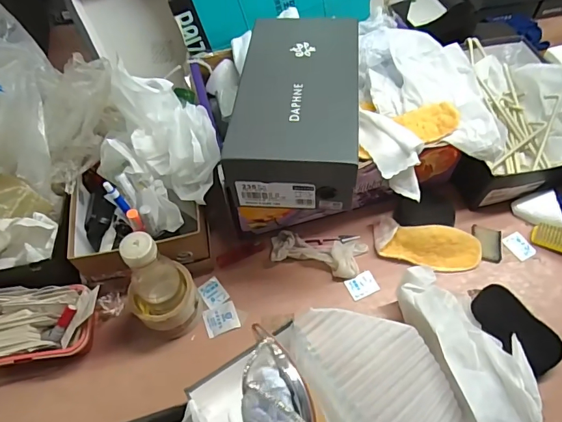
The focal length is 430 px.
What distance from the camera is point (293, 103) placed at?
0.55 m

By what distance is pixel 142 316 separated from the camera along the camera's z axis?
57.0cm

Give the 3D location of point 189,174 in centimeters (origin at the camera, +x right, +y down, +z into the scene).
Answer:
(-13.3, -5.4, 62.1)

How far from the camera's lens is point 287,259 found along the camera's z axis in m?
0.69

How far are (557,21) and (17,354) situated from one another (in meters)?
1.31

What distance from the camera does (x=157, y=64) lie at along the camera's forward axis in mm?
797

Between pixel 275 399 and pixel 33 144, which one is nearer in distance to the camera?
pixel 275 399

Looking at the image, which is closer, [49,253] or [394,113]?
[49,253]

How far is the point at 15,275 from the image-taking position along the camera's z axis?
0.59m

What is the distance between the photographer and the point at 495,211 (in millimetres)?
725

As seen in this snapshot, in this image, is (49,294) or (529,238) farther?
(529,238)

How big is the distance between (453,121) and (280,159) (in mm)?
296

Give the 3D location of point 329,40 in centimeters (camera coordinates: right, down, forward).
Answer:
(7.1, -24.9, 62.1)

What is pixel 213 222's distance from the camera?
0.74 meters

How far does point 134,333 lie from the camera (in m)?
0.63

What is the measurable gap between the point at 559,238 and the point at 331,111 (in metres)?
0.44

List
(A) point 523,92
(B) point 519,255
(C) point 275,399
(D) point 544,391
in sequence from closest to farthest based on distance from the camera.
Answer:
(C) point 275,399 → (D) point 544,391 → (B) point 519,255 → (A) point 523,92

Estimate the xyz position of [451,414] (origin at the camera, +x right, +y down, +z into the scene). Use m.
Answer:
(0.204, 0.243, 0.509)

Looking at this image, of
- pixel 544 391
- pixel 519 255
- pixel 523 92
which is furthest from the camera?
pixel 523 92

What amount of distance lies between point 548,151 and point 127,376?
80.7 centimetres

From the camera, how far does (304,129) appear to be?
0.52m

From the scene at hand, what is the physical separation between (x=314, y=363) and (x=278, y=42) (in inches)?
17.62

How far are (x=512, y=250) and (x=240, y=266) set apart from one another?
0.44m
